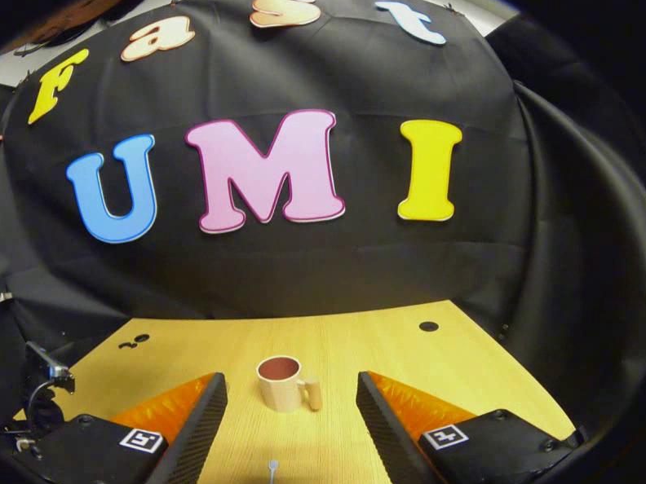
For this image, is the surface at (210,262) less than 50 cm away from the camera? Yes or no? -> no
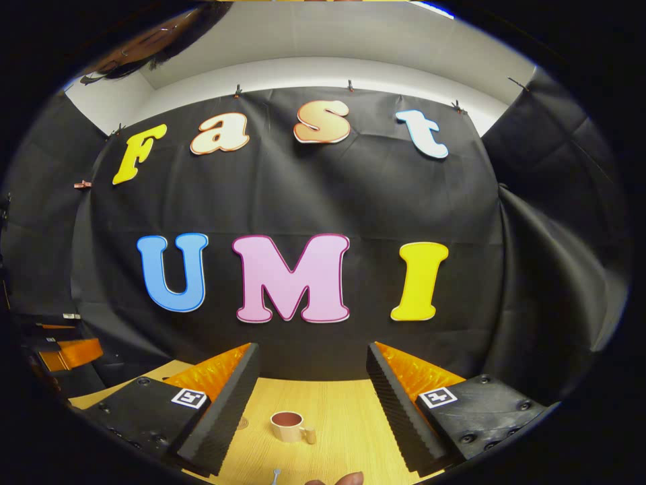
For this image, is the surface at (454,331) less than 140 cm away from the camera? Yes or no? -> yes
